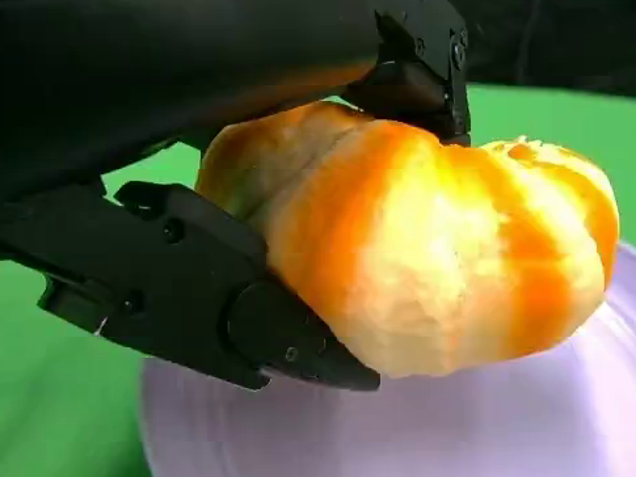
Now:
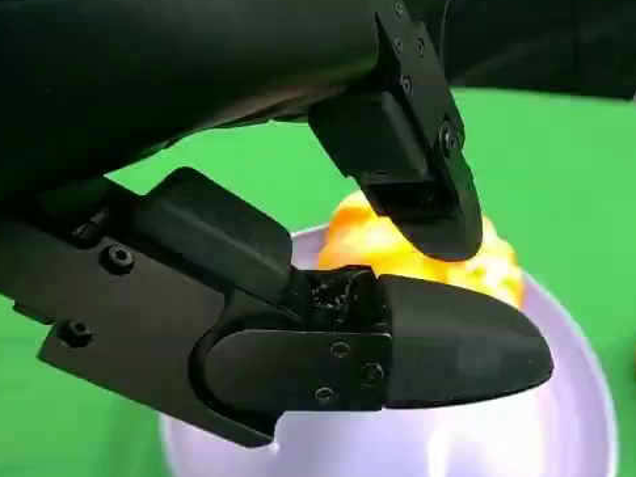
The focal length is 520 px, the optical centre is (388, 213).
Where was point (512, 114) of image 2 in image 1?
[602, 115]
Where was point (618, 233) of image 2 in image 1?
out of view
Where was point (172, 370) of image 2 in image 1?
on the gripper
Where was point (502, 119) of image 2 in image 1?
[592, 118]
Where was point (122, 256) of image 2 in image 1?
on the gripper
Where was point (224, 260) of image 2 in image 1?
on the gripper
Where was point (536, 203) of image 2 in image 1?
out of view
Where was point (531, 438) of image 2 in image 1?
out of view
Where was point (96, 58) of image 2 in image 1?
on the gripper
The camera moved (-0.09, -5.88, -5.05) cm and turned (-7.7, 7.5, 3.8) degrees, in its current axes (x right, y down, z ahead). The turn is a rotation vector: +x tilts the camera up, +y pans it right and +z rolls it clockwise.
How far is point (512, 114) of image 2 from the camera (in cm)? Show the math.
Match in image 1: (602, 115)
Lens distortion: small
Without the rotation = (602, 115) rotated by (7.7, -7.5, -3.8) degrees = (523, 34)
Shift in y = 34 - 114 = -80 px
Pixels from centre = 34 - 213 = -179 px
Depth = (focal length * move down - pixels from centre * move ahead) / shift = (520 * (-5.88) - (-179) * (-5.05)) / (-80) = (-3057.6 - 903.95) / (-80) = -3961.55 / (-80) = 49.5 cm
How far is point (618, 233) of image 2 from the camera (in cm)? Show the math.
Match in image 1: out of view, so can't triangulate
Depth by eye: about 36.8 cm
